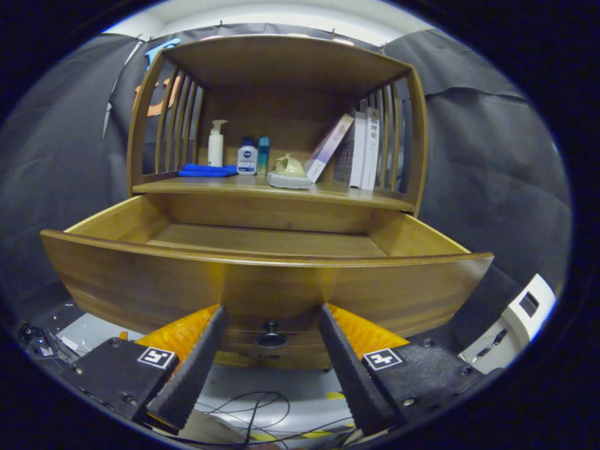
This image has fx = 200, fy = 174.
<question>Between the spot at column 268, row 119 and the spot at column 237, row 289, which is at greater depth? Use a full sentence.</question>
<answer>Of the spot at column 268, row 119 and the spot at column 237, row 289, the one farther from the camera is the spot at column 268, row 119.</answer>
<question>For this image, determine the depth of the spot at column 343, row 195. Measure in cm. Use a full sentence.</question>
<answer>The distance from the camera to the spot at column 343, row 195 comes out to 34.2 centimeters.</answer>
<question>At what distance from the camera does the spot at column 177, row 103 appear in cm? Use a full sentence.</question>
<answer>The spot at column 177, row 103 sits 34.3 centimeters from the camera.</answer>
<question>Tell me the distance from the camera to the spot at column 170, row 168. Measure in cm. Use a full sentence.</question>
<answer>Measured from the camera, the spot at column 170, row 168 is 41.3 centimeters away.</answer>
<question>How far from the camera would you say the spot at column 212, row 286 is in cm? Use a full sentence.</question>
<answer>In this image, the depth of the spot at column 212, row 286 is roughly 12.2 centimeters.</answer>
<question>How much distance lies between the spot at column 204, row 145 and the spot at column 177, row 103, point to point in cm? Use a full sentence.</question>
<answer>distance from the spot at column 204, row 145 to the spot at column 177, row 103 is roughly 22.4 centimeters</answer>
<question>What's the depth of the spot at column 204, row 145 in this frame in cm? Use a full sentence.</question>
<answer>The estimated depth of the spot at column 204, row 145 from the camera is 56.0 centimeters.</answer>
